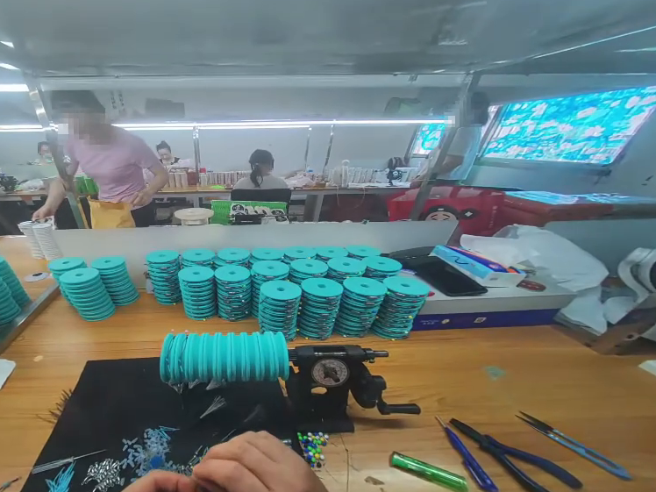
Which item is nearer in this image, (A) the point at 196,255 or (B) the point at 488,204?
(A) the point at 196,255

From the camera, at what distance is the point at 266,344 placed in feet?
1.58

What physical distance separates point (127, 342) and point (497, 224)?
1443 millimetres

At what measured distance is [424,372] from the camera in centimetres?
61.4

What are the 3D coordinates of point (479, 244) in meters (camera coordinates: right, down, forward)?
(0.337, -0.002, 0.839)

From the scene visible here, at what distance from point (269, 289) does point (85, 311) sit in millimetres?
445

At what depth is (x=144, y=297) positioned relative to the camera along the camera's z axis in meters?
0.63

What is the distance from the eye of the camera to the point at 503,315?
838 millimetres

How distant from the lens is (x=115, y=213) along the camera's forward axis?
29.81 inches

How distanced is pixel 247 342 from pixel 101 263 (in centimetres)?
43.3

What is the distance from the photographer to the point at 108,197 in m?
1.09

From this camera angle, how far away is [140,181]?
109.5 cm

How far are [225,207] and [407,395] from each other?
1.03 meters

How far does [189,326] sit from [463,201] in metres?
1.24

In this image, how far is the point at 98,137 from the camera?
892 mm

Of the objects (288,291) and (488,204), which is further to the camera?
(488,204)

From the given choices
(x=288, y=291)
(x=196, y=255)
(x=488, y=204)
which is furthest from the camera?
(x=488, y=204)

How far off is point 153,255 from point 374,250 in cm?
56.1

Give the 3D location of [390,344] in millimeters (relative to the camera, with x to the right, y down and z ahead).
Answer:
(125, 280, 669)

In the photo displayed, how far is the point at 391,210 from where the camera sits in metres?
1.43

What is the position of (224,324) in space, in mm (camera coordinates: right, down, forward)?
(-229, 243, 600)

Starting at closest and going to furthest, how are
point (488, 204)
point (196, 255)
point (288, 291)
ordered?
point (288, 291) < point (196, 255) < point (488, 204)
